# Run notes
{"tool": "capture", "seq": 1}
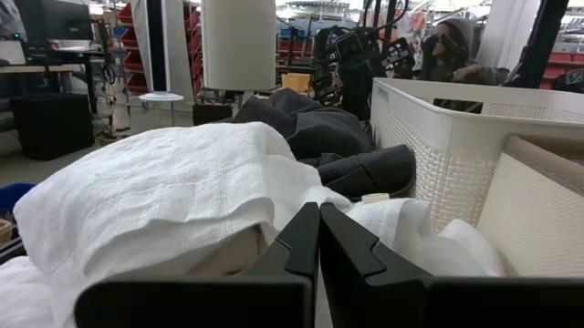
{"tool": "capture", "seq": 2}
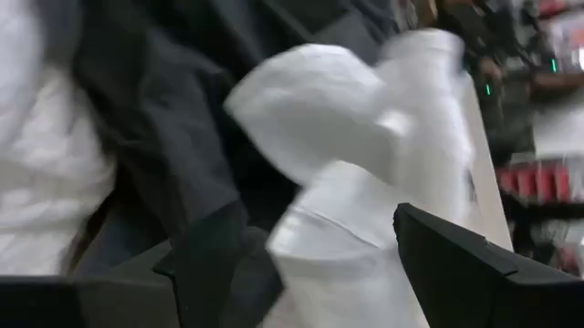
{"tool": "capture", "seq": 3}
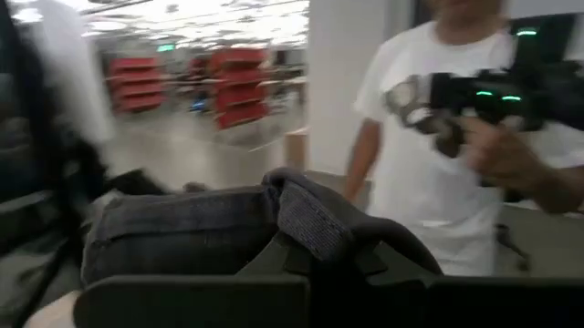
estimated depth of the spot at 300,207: 9.2 centimeters
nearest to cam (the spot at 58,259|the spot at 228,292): the spot at 228,292
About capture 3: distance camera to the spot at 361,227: 8.1 centimeters
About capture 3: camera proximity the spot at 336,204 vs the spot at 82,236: the spot at 336,204
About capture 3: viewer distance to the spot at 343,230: 7.9 centimeters
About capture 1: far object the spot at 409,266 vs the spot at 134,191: the spot at 134,191
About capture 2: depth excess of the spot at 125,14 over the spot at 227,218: 5.8 centimeters
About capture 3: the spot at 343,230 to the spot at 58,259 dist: 73.9 centimeters
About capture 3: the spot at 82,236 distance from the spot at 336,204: 72.4 centimeters
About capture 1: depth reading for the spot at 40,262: 13.7 centimeters
